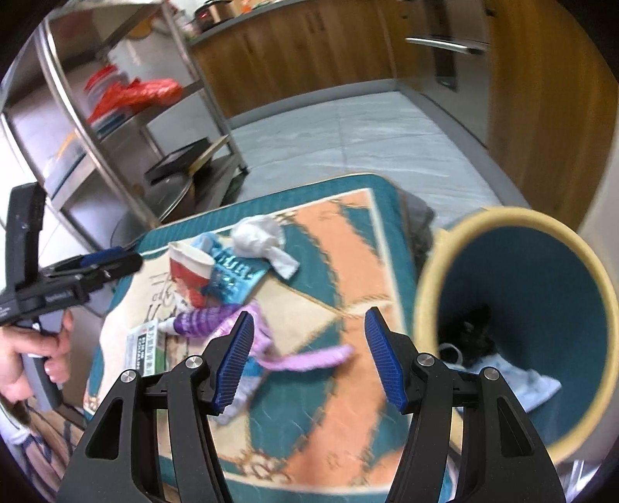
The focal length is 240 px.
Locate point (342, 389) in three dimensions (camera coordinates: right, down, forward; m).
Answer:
(0.026, 0.109, 0.172)

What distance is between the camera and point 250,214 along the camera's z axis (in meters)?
0.35

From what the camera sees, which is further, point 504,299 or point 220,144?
point 220,144

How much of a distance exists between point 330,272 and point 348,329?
67 millimetres

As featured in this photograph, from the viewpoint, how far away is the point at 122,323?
29.8 centimetres

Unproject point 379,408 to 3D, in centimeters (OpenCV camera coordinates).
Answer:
(5.3, 11.7, 15.2)

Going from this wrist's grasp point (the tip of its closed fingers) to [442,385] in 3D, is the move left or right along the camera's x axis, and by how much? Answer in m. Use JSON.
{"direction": "right", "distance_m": 0.041}

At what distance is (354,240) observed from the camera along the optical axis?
0.860 ft

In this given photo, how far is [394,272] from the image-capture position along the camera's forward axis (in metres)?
0.22

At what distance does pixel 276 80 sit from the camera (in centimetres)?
121.8

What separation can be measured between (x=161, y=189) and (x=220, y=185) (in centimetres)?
20.3

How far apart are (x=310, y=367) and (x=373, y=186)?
241 millimetres

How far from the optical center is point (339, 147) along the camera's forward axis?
88.3 cm

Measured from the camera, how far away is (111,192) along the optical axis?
2.018 feet

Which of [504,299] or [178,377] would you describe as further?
[504,299]

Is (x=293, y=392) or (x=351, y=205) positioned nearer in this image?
(x=293, y=392)

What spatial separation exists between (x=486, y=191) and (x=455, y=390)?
0.70 metres

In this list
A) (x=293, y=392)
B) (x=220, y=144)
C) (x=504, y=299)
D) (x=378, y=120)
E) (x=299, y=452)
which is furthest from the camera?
(x=378, y=120)

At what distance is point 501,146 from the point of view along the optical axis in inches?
15.89

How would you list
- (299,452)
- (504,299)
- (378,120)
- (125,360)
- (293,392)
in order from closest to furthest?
1. (299,452)
2. (293,392)
3. (125,360)
4. (504,299)
5. (378,120)

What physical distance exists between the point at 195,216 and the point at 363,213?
31.1 cm

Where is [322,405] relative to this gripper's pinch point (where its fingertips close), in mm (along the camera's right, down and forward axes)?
(9, 86, 38)

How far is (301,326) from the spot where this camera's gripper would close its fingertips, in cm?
9.7

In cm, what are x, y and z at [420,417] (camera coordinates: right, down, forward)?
(3.0, 4.5, 4.9)

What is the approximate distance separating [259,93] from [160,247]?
1.40m

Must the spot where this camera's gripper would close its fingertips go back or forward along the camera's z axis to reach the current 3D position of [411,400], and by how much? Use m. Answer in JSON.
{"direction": "back", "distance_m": 0.069}

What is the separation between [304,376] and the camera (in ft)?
0.62
